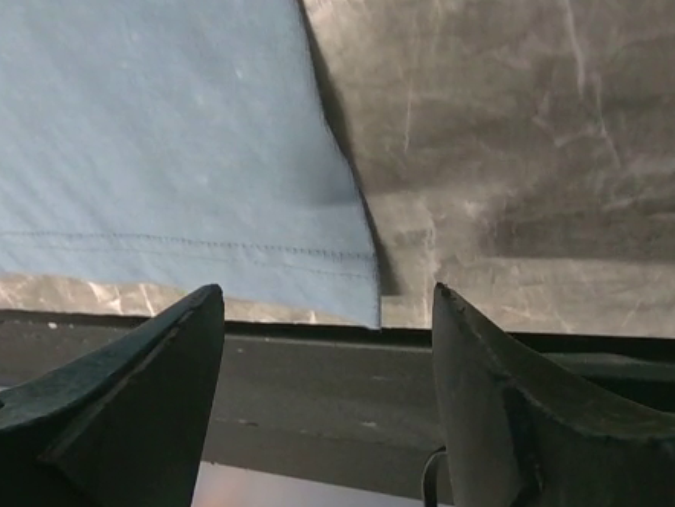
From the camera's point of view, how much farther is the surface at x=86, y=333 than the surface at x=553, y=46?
Around 16.4 cm

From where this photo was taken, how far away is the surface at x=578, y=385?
Around 8.7 cm

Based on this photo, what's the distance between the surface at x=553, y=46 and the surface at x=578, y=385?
Around 6.3 cm

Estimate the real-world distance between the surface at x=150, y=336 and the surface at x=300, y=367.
Around 12.7 cm

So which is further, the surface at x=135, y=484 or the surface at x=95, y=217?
The surface at x=95, y=217

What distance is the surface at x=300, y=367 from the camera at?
Around 23.1 cm

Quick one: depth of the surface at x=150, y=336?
Around 10.8 cm

